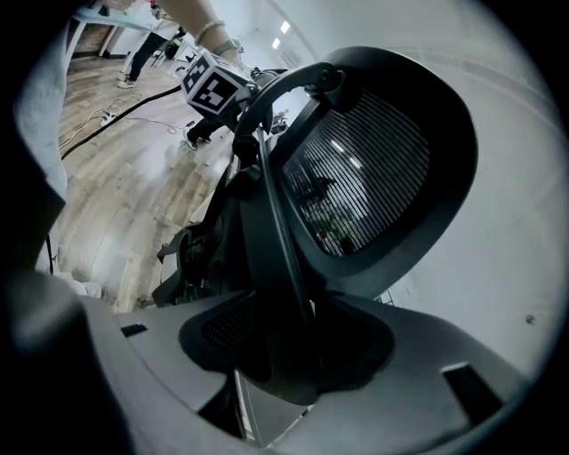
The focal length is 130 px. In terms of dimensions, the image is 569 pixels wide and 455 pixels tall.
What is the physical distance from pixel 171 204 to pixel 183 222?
0.624 ft

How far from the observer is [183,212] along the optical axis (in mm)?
1001

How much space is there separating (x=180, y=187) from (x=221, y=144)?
149.0cm

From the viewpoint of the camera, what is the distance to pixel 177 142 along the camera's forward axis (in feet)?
3.900

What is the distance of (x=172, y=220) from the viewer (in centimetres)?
87.7

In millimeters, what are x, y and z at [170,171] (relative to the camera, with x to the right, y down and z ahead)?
(-1128, -522, 1012)

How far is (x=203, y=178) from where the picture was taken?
1.376 metres

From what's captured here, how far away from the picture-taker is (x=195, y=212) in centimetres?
100.2

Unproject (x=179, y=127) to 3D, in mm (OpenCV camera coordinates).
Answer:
(-1443, -1314, 1277)

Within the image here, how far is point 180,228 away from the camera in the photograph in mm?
915

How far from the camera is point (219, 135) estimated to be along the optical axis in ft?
6.908

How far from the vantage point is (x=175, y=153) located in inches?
44.44

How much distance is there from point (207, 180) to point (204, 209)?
686 millimetres

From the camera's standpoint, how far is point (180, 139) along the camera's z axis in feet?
4.080

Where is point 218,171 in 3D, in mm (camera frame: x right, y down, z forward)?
(-942, -746, 1676)
